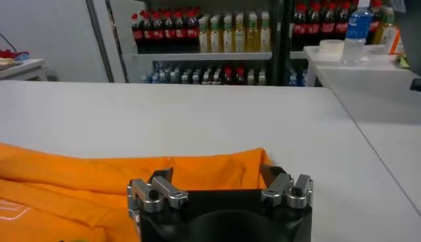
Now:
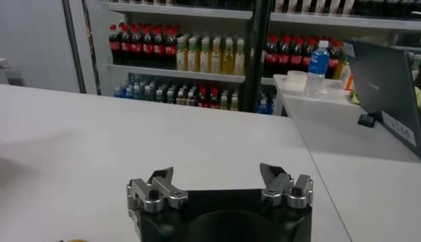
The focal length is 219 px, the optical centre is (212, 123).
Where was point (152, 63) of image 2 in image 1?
[176, 48]
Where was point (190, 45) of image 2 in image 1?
[212, 25]
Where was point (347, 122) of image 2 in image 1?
[396, 89]
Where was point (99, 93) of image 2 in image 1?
[127, 84]
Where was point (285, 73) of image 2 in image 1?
[317, 44]
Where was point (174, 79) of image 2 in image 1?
[198, 63]
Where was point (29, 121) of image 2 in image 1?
[70, 113]
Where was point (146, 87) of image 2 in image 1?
[171, 74]
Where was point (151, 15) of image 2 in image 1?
[171, 0]
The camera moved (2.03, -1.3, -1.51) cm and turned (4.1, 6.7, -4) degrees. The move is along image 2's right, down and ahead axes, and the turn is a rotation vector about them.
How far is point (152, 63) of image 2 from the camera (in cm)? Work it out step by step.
Match in image 1: (176, 48)
Lens distortion: small
Corrected for the turn = (176, 48) rotated by (-4.1, -6.7, 4) degrees = (155, 60)
Disparity in x = 155 − 152 = 3 px, too small to triangulate
Depth by eye ≈ 135.2 cm
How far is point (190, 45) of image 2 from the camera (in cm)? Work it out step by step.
Match in image 1: (212, 25)
Lens distortion: small
Corrected for the turn = (212, 25) rotated by (-4.1, -6.7, 4) degrees = (193, 42)
Disparity in x = 193 − 190 = 3 px, too small to triangulate
Depth by eye ≈ 130.3 cm
